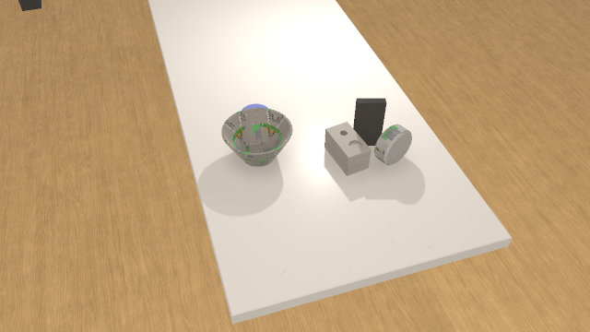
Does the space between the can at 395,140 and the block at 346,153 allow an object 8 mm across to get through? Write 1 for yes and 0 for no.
1
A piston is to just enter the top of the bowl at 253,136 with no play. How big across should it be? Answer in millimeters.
139 mm
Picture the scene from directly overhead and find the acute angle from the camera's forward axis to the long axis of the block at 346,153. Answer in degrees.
26 deg
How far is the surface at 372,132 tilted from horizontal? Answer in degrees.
90 deg
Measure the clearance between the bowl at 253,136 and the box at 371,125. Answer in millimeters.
135 mm
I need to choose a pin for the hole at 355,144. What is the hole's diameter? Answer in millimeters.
27 mm
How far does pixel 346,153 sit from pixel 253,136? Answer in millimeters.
220 mm
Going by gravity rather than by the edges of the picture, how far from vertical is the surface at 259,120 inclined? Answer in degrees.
27 deg
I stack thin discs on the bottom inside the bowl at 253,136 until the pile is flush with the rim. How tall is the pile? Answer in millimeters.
67 mm
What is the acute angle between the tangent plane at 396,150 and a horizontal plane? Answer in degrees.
90 deg
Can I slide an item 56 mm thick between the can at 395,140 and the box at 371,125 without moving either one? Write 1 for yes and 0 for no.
0
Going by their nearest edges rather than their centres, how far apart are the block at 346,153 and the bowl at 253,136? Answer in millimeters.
74 mm
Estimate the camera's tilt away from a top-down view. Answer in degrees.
45 deg
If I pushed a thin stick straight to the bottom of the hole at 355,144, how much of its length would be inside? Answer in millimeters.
5 mm
